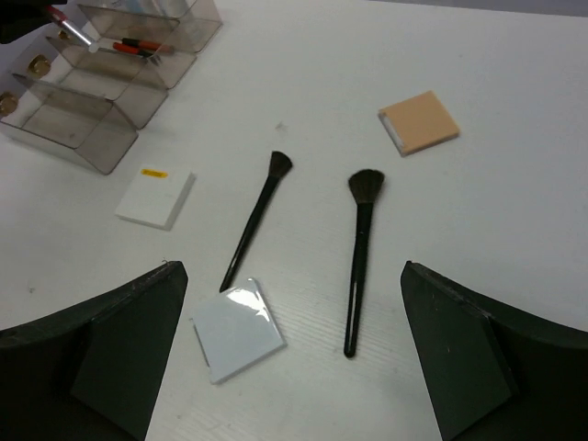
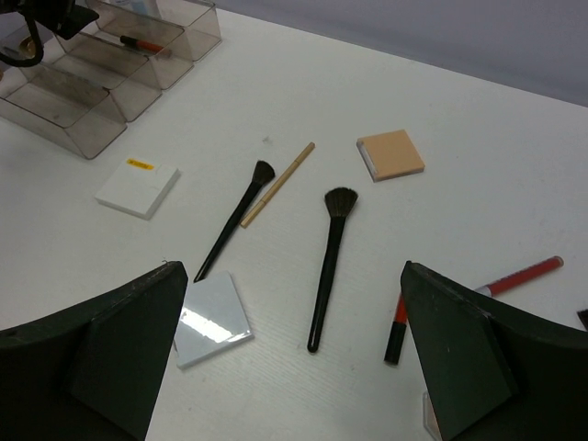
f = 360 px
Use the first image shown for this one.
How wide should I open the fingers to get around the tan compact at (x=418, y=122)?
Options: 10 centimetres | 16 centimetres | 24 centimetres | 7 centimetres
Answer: 7 centimetres
